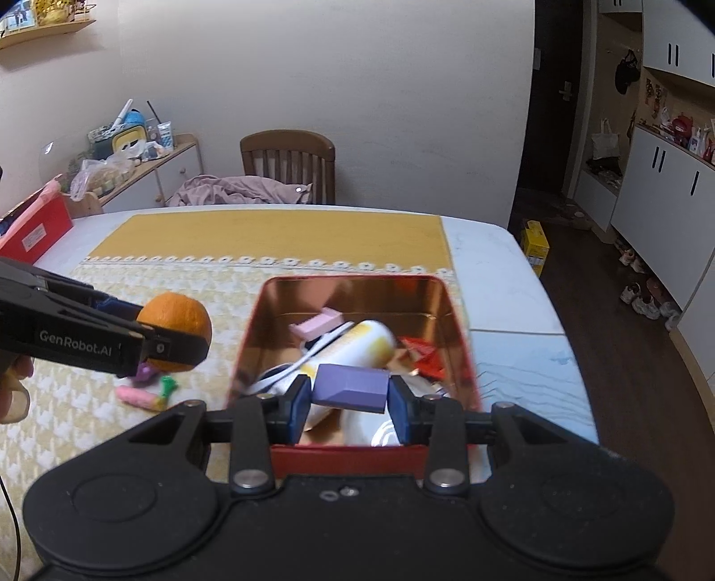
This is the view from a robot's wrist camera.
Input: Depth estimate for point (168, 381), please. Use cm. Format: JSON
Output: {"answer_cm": 30}
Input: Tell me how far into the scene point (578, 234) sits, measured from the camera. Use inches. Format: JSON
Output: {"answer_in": 81}
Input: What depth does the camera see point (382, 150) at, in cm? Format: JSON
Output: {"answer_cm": 114}
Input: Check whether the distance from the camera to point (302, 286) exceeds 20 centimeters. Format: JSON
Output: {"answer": true}
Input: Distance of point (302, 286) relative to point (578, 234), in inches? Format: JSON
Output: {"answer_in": 100}
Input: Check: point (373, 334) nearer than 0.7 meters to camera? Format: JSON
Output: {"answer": true}
